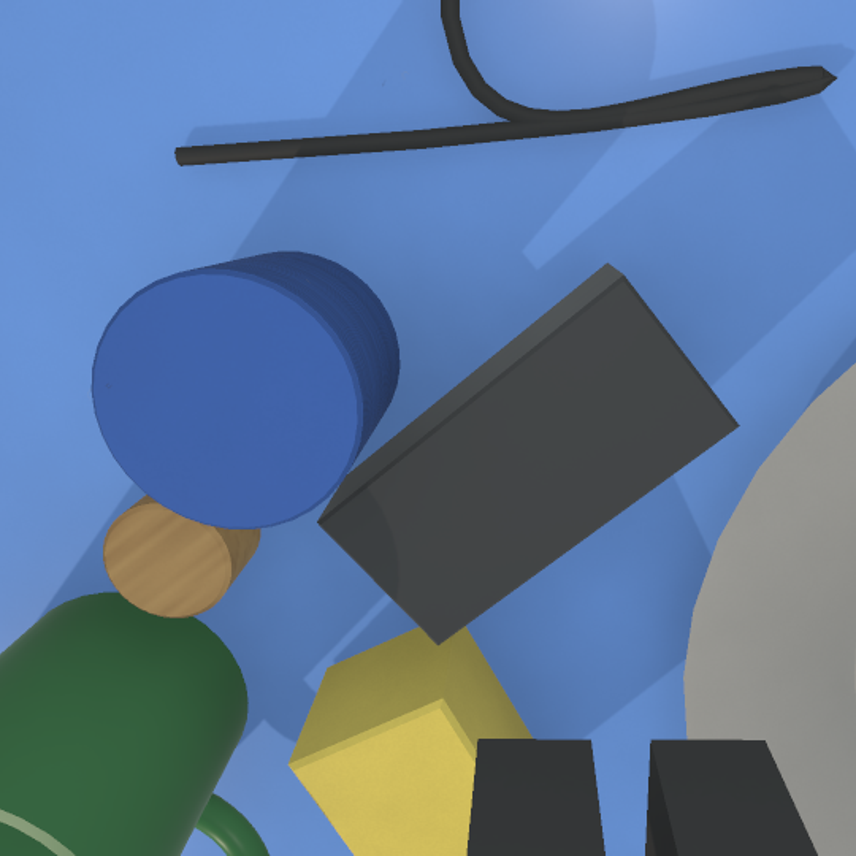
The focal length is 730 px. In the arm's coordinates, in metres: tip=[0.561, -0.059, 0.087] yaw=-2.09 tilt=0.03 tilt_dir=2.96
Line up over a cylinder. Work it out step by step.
Cylinder: at (244, 385)
Going straight down, the gripper lands at: (566, 487)
Error right in the image ≈ -0.065 m
Error up in the image ≈ 0.030 m
Image right, in the arm's axes = (cos(yaw), sin(yaw)) = (cos(-2.09), sin(-2.09)) = (-0.496, -0.868)
Image up, in the arm's axes = (-sin(yaw), cos(yaw)) = (0.868, -0.496)
Move = error right * image right + error up * image up = -0.065 * (-0.496, -0.868) + 0.030 * (0.868, -0.496) = (0.058, 0.042) m
New position = tip + move = (0.561, -0.059) + (0.058, 0.042) = (0.619, -0.017) m
Distance to move = sqrt(0.058^2 + 0.042^2) = 0.072 m
Lined up before the move (within 0.02 m)? 0.072 >= 0.02, so no
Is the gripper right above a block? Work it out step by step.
Block: at (527, 457)
Going straight down, the gripper lands at: (566, 487)
Error right in the image ≈ -0.009 m
Error up in the image ≈ 0.008 m
Image right, in the arm's axes = (cos(yaw), sin(yaw)) = (cos(-2.09), sin(-2.09)) = (-0.496, -0.868)
Image up, in the arm's axes = (-sin(yaw), cos(yaw)) = (0.868, -0.496)
Move = error right * image right + error up * image up = -0.009 * (-0.496, -0.868) + 0.008 * (0.868, -0.496) = (0.011, 0.004) m
New position = tip + move = (0.561, -0.059) + (0.011, 0.004) = (0.572, -0.055) m
Distance to move = sqrt(0.011^2 + 0.004^2) = 0.012 m
Lined up (within 0.02 m)? 0.012 < 0.02, so yes
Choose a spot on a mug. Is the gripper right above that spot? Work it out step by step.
Mug: at (97, 739)
Going straight down, the gripper lands at: (566, 487)
Error right in the image ≈ -0.109 m
Error up in the image ≈ -0.054 m
Image right, in the arm's axes = (cos(yaw), sin(yaw)) = (cos(-2.09), sin(-2.09)) = (-0.496, -0.868)
Image up, in the arm's axes = (-sin(yaw), cos(yaw)) = (0.868, -0.496)
Move = error right * image right + error up * image up = -0.109 * (-0.496, -0.868) + (-0.054) * (0.868, -0.496) = (0.007, 0.121) m
New position = tip + move = (0.561, -0.059) + (0.007, 0.121) = (0.568, 0.062) m
Distance to move = sqrt(0.007^2 + 0.121^2) = 0.121 m
Lined up (within 0.02 m)? 0.121 >= 0.02, so no
